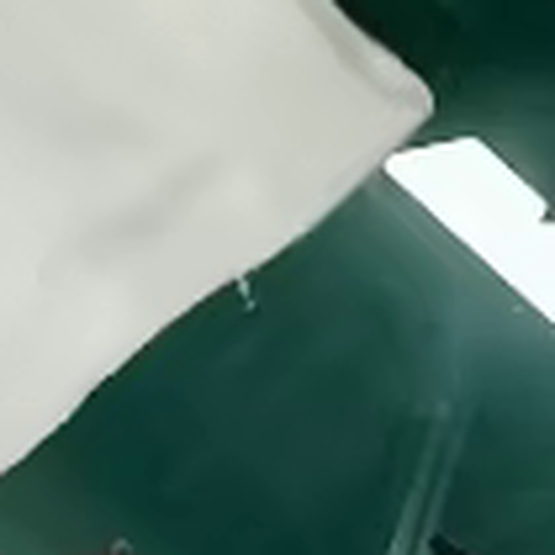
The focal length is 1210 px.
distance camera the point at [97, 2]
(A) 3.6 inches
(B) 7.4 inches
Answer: (B) 7.4 inches
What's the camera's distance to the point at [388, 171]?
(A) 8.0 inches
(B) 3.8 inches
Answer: (A) 8.0 inches
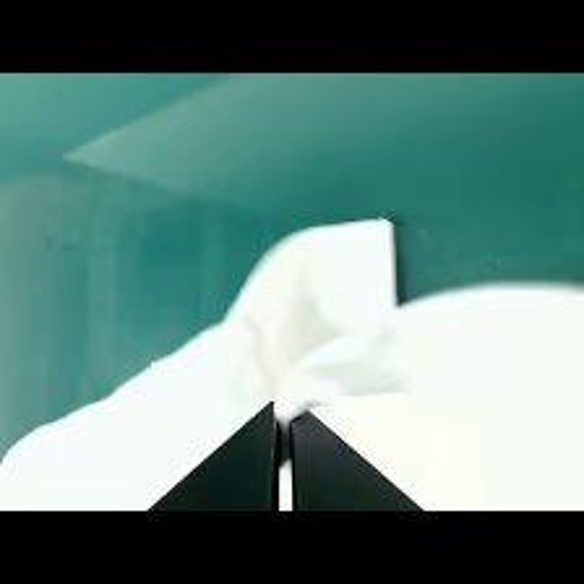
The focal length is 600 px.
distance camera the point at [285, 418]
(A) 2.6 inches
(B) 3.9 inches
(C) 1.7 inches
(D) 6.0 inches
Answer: (D) 6.0 inches
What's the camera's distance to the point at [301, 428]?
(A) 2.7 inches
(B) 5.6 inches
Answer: (B) 5.6 inches
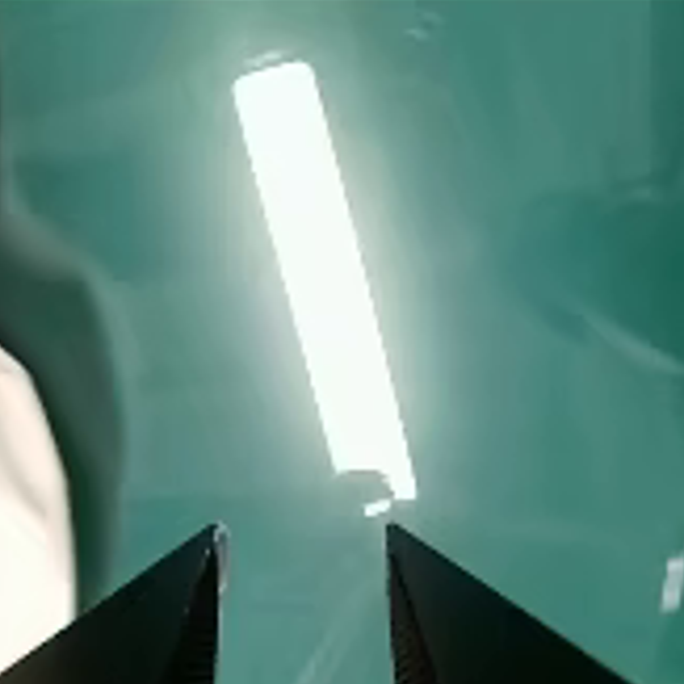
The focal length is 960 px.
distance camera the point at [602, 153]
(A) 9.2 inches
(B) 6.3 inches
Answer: (A) 9.2 inches
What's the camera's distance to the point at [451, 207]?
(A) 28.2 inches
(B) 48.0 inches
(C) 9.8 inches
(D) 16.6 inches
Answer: (C) 9.8 inches
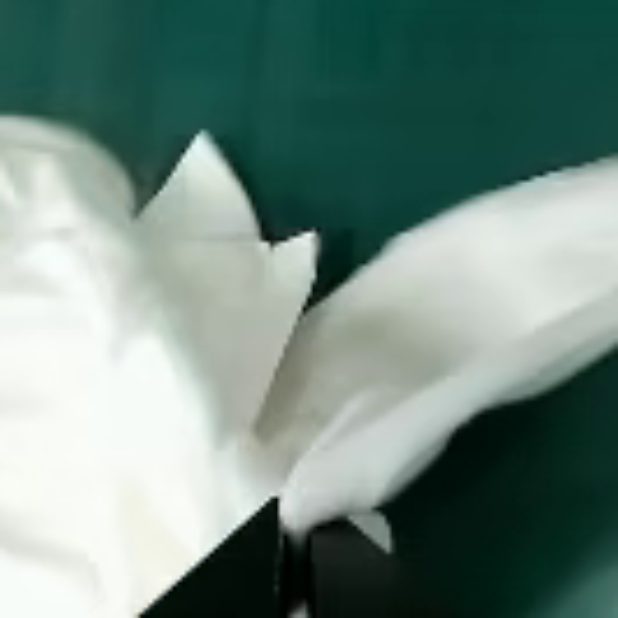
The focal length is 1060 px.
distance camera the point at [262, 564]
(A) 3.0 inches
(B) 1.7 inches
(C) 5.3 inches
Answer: (C) 5.3 inches
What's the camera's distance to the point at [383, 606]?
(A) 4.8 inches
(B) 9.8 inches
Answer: (A) 4.8 inches
